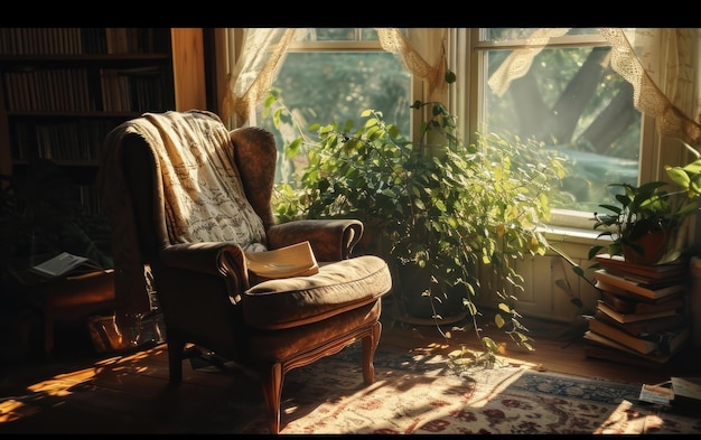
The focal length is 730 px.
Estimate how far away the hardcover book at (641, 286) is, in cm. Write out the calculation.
Opposite edges: (594, 272), (680, 290)
Physical size ≈ 35.6 cm
Size in the image = √((680 - 594)² + (290 - 272)²) = 88 px
Distance from the camera = focal length · physical size / size in the image = 730 · 35.6 / 88 = 295.3 cm
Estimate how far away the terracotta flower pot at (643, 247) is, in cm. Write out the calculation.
Opposite edges: (625, 261), (669, 236)
Physical size ≈ 20.1 cm
Size in the image = √((669 - 625)² + (261 - 236)²) = 51 px
Distance from the camera = focal length · physical size / size in the image = 730 · 20.1 / 51 = 287.7 cm
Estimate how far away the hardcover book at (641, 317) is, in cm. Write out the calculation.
Opposite edges: (596, 304), (677, 313)
Physical size ≈ 32.9 cm
Size in the image = √((677 - 596)² + (313 - 304)²) = 81 px
Distance from the camera = focal length · physical size / size in the image = 730 · 32.9 / 81 = 296.5 cm
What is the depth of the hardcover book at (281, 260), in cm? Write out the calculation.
Opposite edges: (247, 269), (315, 257)
Physical size ≈ 25.8 cm
Size in the image = √((315 - 247)² + (269 - 257)²) = 69 px
Distance from the camera = focal length · physical size / size in the image = 730 · 25.8 / 69 = 273.0 cm
